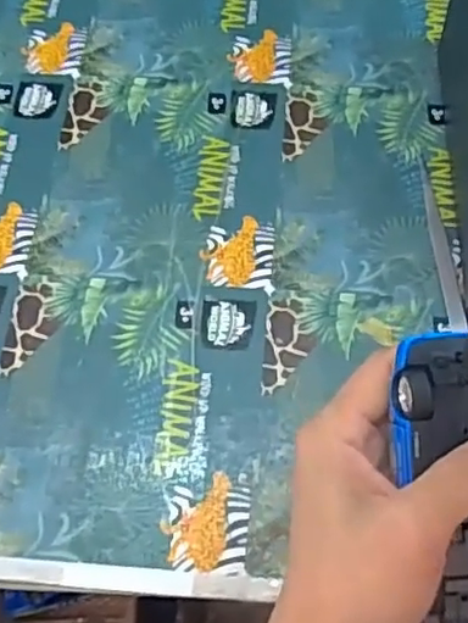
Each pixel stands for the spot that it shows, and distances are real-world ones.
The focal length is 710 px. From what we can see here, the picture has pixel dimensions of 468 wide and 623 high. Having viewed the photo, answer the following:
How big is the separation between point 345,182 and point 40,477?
0.762 feet

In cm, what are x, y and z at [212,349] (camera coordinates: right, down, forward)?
(-1.1, 2.0, 38.9)

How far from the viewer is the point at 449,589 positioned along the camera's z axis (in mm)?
290

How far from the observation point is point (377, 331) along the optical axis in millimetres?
382

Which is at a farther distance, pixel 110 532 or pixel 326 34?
pixel 326 34

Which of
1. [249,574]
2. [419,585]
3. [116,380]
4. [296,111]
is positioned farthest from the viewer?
[296,111]

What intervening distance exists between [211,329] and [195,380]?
0.029 meters

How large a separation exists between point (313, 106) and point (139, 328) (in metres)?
0.179

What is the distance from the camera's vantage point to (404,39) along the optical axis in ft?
1.508

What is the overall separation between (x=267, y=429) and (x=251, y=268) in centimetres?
9.1

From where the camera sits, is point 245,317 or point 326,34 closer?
point 245,317

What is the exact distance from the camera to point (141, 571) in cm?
35.2

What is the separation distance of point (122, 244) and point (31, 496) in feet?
0.466

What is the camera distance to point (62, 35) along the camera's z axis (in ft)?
1.581

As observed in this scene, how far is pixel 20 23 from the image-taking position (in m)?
0.489

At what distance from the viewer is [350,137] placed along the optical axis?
0.433 m

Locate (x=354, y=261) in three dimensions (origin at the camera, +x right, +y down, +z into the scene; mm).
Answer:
(68, -28, 401)

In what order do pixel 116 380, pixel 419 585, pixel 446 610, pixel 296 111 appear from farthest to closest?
pixel 296 111 → pixel 116 380 → pixel 446 610 → pixel 419 585

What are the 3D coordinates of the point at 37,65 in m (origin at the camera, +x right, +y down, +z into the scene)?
(-0.131, -0.164, 0.471)

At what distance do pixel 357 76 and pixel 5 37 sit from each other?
0.242 metres

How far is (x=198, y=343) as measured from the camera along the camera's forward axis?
1.282 ft

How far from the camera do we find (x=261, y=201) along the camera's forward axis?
1.376 feet

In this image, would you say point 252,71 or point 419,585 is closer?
point 419,585
